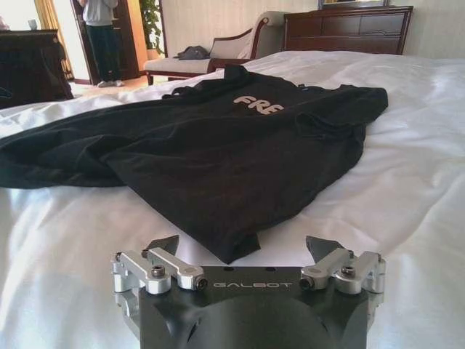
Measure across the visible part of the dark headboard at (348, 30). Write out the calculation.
Real span ≈ 109.1 cm
Edges: (285, 30), (407, 30)
Span in pixels = 407 - 285 = 122 px
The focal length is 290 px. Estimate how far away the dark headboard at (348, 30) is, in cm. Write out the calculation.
Depth = focal length * real span / span in pixels = 290 * 109.1 / 122 = 259.3 cm
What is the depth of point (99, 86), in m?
4.312
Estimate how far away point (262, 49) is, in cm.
300.5
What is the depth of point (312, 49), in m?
2.873
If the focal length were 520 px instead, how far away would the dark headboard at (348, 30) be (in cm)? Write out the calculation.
Depth = focal length * real span / span in pixels = 520 * 109.1 / 122 = 465.0 cm
